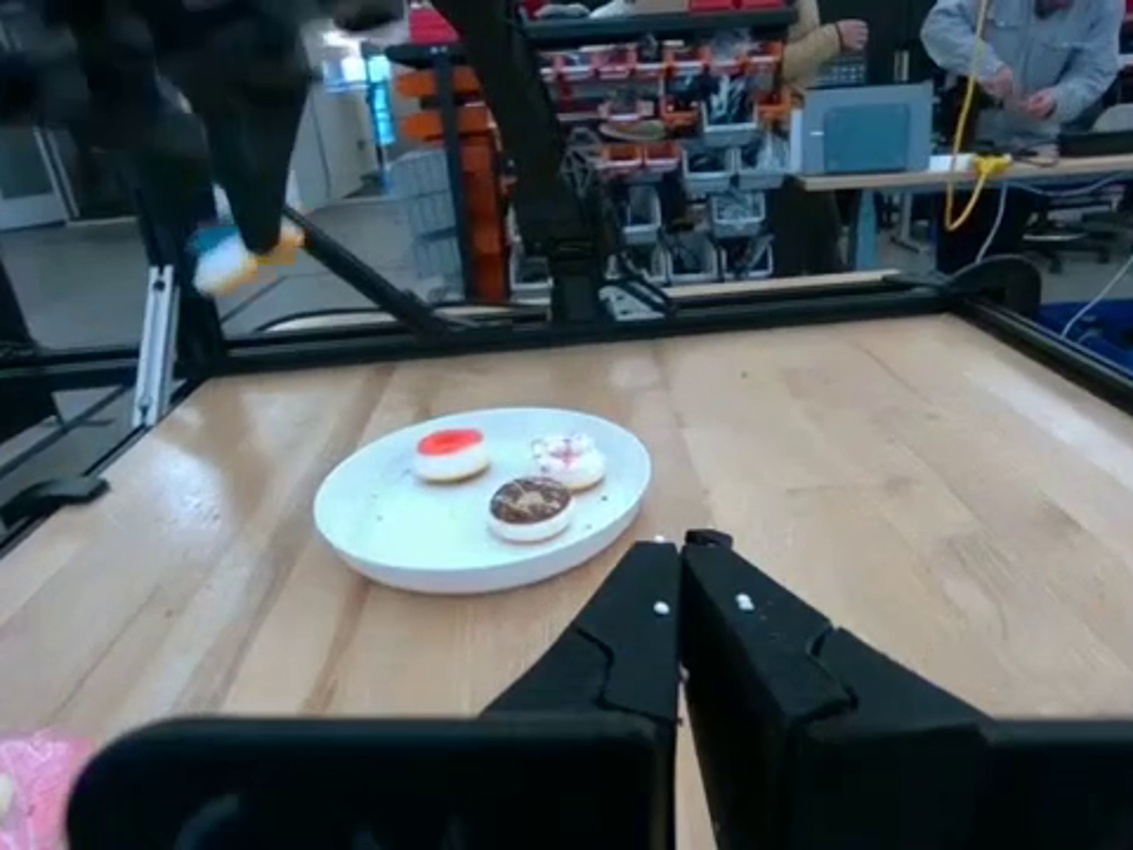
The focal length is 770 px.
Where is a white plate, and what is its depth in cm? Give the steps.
Pixel: (404, 530)
Opposite edges: (315, 500), (638, 500)
Span in pixels = 638 − 315 = 323 px
Actual span ≈ 18.5 cm
Depth = focal length × actual span / span in pixels = 770 × 18.5 / 323 = 44.1 cm
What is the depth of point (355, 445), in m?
0.563
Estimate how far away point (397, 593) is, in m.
0.390
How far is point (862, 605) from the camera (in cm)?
35.7
